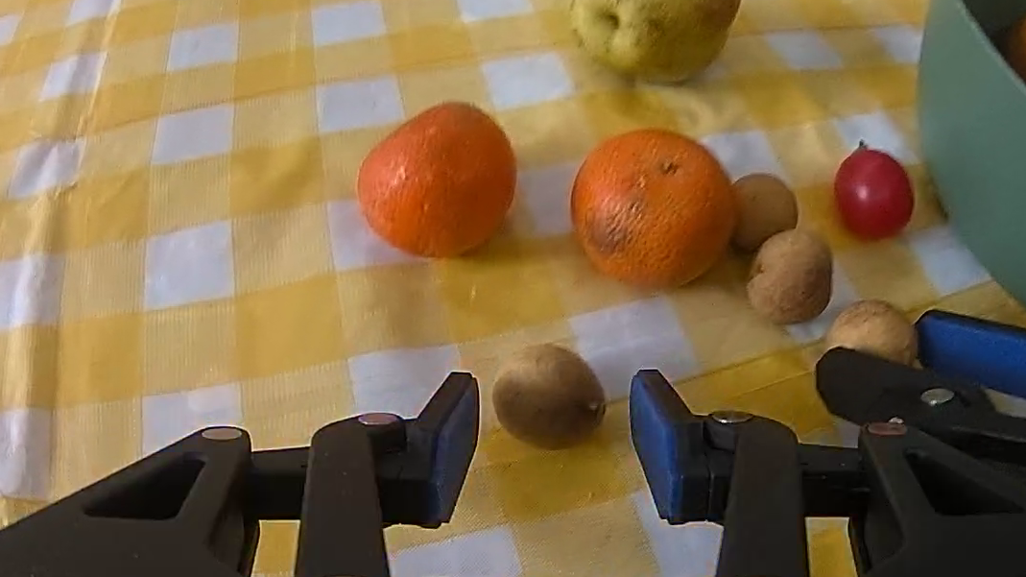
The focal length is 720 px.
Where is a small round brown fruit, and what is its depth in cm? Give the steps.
Location: (548, 397)
Endpoints: (528, 347), (566, 447)
Apparent size = sqrt((566 - 528)^2 + (447 - 347)^2) = 107 px
Physical size: about 2.5 cm
Depth = focal length * physical size / apparent size = 720 * 2.5 / 107 = 16.8 cm
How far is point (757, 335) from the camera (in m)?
0.200
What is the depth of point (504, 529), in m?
0.161
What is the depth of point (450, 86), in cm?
25.6
